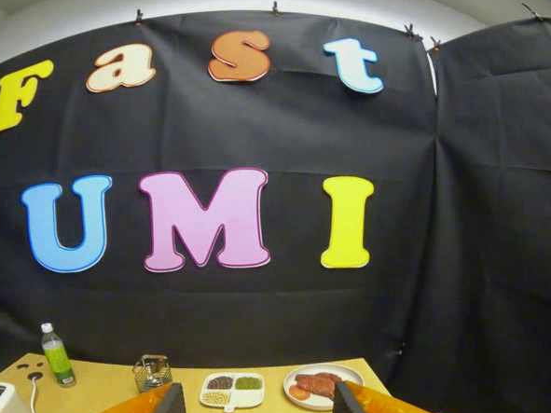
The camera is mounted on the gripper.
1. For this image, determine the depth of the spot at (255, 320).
~82.3 centimeters
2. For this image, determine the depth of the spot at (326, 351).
~85.3 centimeters
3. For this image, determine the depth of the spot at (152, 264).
~79.1 centimeters
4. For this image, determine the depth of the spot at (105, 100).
~79.8 centimeters
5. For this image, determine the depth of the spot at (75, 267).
~75.6 centimeters
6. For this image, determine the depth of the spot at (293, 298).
~84.5 centimeters
